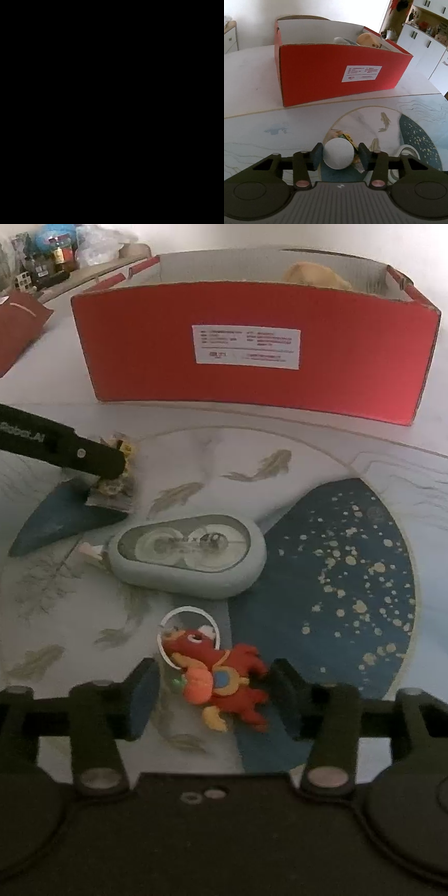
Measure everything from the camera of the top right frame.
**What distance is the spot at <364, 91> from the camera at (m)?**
About 0.268 m.

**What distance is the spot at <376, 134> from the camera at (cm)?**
20.5 cm or so.

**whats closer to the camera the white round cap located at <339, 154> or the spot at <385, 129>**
The white round cap located at <339, 154>.

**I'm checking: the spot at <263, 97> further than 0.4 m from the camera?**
Nope

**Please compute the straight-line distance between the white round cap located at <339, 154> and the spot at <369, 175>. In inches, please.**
Straight line: 2.5 in.

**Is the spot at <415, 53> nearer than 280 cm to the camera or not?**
Yep

